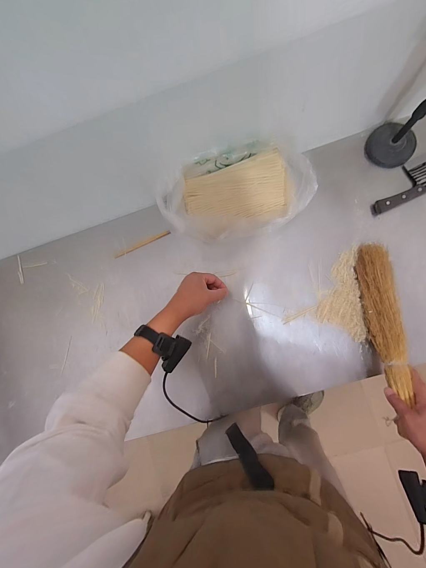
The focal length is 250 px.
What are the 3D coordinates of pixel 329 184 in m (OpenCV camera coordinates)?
(0.305, -0.261, 0.655)

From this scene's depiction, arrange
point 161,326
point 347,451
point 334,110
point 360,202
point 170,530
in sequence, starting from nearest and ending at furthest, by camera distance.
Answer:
point 170,530 < point 161,326 < point 334,110 < point 360,202 < point 347,451

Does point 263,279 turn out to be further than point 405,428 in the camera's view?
Yes

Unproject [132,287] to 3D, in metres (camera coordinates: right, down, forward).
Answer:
(-0.223, 0.011, 0.697)

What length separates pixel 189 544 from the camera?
0.18m

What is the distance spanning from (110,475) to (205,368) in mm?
377

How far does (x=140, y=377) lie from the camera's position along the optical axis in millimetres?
413

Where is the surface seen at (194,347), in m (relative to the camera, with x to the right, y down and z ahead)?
(-0.049, 0.168, 0.661)

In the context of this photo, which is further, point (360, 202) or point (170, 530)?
point (360, 202)

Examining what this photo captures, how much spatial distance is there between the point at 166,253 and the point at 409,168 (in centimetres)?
66.3

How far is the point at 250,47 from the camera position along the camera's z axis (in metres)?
0.52

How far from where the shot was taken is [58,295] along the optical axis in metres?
0.72

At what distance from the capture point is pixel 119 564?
0.548ft

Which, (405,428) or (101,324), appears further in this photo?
(101,324)

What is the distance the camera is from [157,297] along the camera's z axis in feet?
2.24

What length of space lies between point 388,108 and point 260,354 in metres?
0.67

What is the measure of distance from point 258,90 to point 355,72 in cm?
19.1

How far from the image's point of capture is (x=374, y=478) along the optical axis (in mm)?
1140

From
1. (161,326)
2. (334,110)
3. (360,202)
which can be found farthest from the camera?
(360,202)

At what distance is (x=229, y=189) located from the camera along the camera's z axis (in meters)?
0.62

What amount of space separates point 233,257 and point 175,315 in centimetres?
27.7

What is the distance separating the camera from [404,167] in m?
0.63

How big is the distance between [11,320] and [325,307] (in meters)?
0.89
